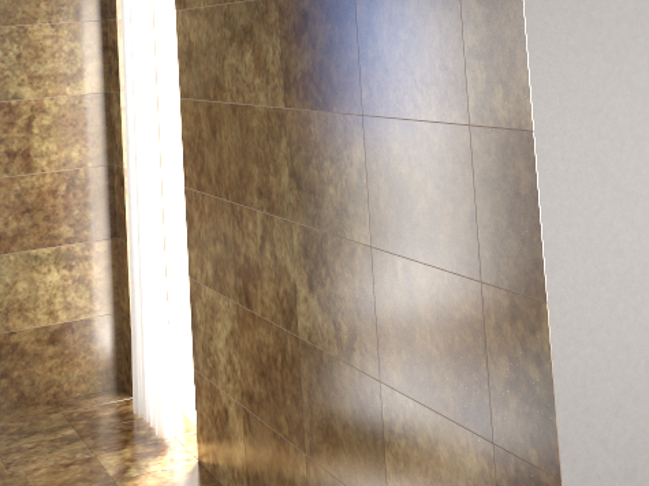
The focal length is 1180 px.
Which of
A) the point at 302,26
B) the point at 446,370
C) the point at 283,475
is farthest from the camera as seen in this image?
the point at 283,475

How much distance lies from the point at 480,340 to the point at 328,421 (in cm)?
104

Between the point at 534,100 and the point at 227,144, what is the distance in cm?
205

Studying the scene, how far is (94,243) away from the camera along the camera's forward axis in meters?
6.09

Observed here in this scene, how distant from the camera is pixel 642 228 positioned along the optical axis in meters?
2.67

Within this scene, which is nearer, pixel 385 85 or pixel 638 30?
pixel 638 30

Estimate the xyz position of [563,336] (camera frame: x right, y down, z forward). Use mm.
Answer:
(504, 191, 2613)

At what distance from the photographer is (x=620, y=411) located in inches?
106

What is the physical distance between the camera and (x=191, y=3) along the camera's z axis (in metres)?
4.63

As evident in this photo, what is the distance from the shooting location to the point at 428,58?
9.53 ft

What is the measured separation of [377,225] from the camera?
130 inches

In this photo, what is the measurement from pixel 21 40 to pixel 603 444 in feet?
13.0

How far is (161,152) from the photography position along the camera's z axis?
589cm

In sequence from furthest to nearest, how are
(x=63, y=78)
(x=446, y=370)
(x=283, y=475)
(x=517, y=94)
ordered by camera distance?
1. (x=63, y=78)
2. (x=283, y=475)
3. (x=446, y=370)
4. (x=517, y=94)

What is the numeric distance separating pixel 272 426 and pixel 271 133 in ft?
3.24

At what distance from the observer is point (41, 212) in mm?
5959

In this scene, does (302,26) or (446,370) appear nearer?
(446,370)

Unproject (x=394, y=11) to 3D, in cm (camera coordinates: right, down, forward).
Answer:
(18, -58, 304)

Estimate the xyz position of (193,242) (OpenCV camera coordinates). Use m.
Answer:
(-0.52, -0.01, 4.93)

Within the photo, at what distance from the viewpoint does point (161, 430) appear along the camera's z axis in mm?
5412

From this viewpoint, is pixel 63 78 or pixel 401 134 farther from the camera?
pixel 63 78

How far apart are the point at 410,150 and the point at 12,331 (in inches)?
135

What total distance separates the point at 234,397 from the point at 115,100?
1906mm
